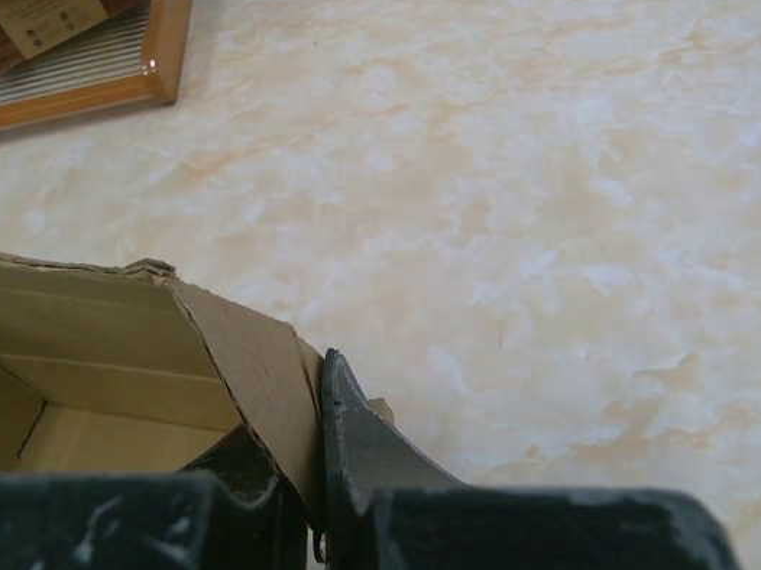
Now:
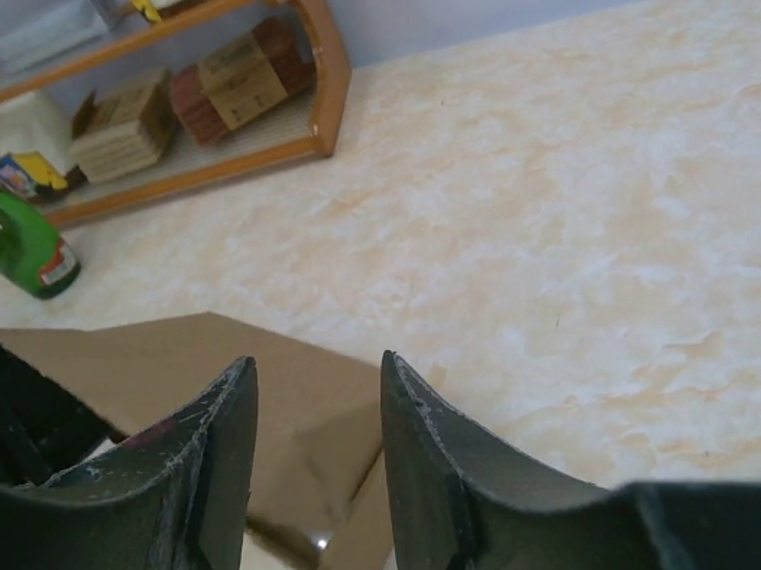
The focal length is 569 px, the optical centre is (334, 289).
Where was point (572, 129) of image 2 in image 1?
[480, 87]
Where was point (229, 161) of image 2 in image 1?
[25, 102]
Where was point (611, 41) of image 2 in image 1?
out of view
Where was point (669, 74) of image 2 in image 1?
[579, 30]
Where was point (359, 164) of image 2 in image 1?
[213, 116]
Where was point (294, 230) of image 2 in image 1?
[127, 205]
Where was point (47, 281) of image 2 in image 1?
out of view
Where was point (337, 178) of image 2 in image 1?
[184, 134]
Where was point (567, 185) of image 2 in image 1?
[485, 157]
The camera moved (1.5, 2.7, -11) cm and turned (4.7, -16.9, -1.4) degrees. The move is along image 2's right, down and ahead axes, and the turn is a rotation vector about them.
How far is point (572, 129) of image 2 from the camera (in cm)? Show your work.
Match in image 1: (480, 87)
Lens distortion: small
Without the rotation = (480, 87) rotated by (-4.7, 16.9, 1.4) degrees = (678, 122)
Parallax in x = 678 - 572 = 106 px
Pixels from centre = 678 - 334 = 344 px
Depth = (focal length * move right - pixels from centre * move ahead) / parallax = (569 * 1.5 - 344 * (-11)) / 106 = (853.5 - (-3784)) / 106 = 4637.5 / 106 = 43.8 cm
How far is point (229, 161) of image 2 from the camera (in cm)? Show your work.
Match in image 1: (25, 102)
Lens distortion: small
Without the rotation = (25, 102) rotated by (-4.7, 16.9, 1.4) degrees = (225, 164)
Parallax in x = 225 - 229 = -4 px, too small to triangulate
Depth ≈ 58.1 cm
